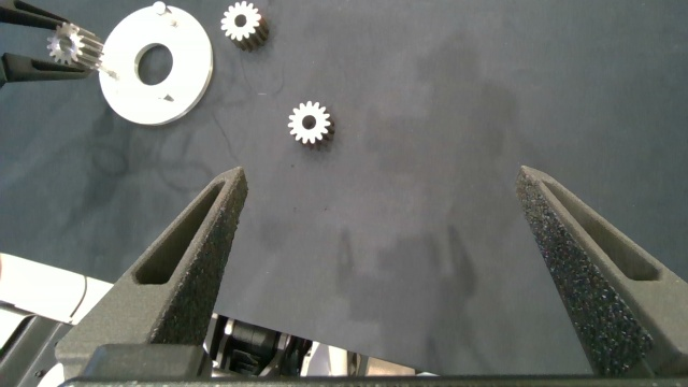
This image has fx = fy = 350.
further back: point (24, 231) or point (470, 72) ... point (24, 231)
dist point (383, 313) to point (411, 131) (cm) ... 17.9
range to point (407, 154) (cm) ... 34.6
